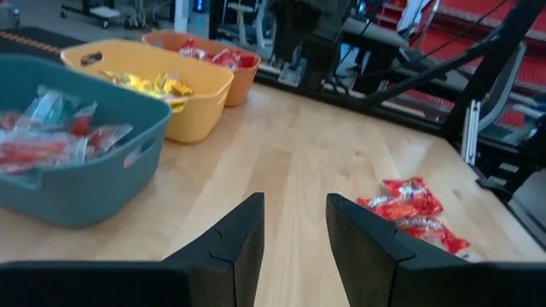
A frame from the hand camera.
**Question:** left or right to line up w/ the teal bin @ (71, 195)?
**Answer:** left

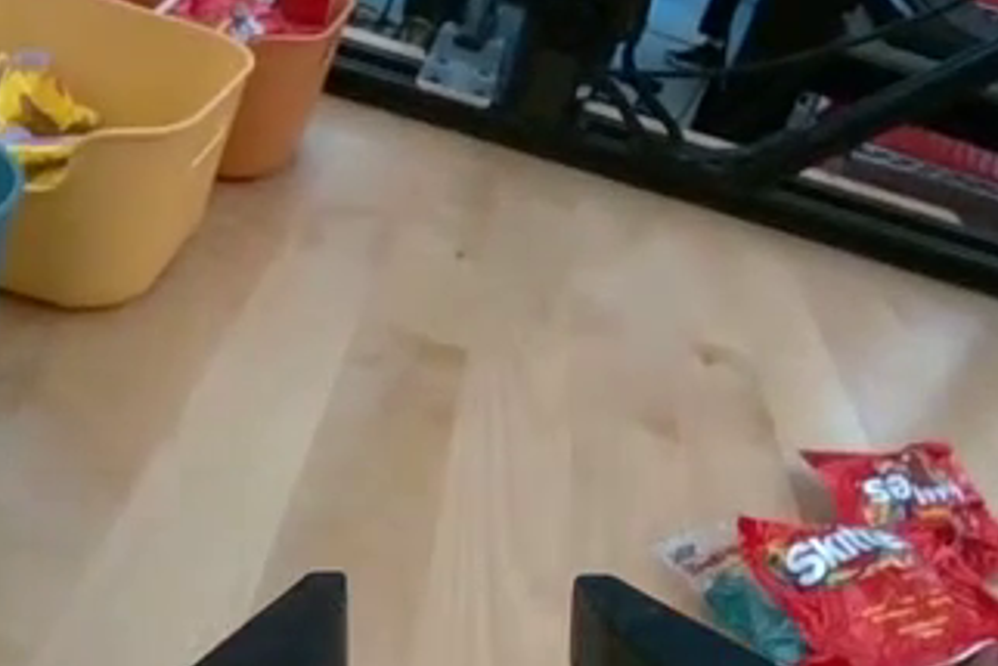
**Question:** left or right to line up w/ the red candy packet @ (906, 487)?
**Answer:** right

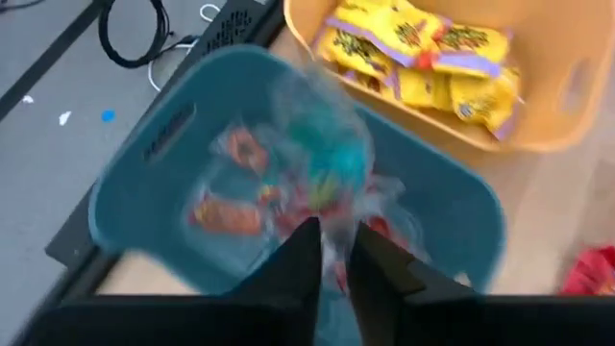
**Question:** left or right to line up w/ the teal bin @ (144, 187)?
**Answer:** left

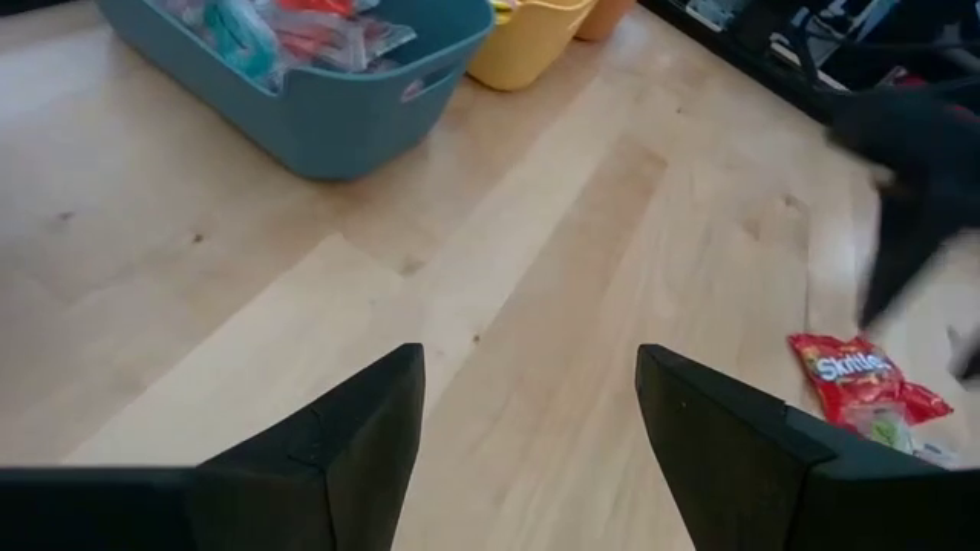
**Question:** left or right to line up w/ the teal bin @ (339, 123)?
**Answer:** left

